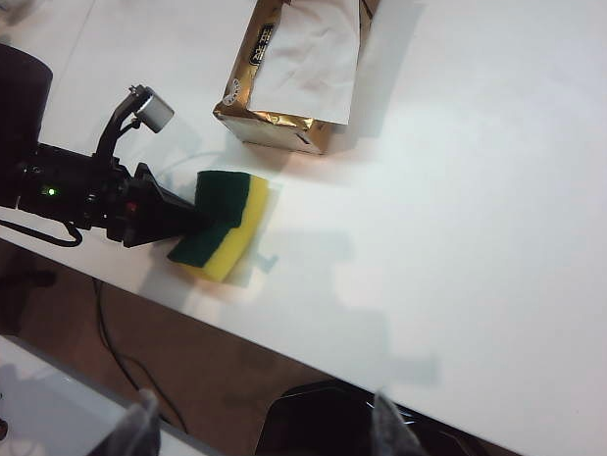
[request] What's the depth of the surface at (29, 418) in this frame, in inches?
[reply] Its depth is about 19.7 in.
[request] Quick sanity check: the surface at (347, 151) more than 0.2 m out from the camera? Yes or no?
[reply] Yes.
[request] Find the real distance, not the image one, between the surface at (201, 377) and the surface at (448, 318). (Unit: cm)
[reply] ~119.0 cm
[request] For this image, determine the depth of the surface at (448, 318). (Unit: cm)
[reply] About 32.0 cm.
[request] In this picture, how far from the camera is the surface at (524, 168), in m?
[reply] The camera is 0.324 m from the surface at (524, 168).
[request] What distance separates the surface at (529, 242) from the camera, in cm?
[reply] Around 31.0 cm.
